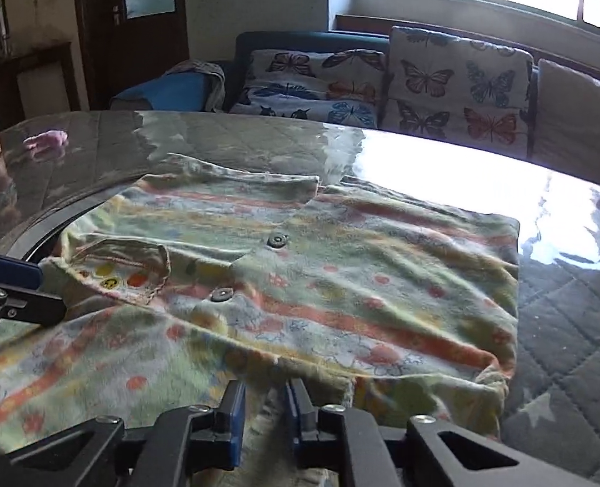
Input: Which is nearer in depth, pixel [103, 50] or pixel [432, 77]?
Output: pixel [432, 77]
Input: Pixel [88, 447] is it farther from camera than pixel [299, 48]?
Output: no
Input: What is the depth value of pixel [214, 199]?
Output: approx. 35 cm
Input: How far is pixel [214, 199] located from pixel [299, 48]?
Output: approx. 162 cm
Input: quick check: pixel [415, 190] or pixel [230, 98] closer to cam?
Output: pixel [415, 190]
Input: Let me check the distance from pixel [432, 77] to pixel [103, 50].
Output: approx. 211 cm
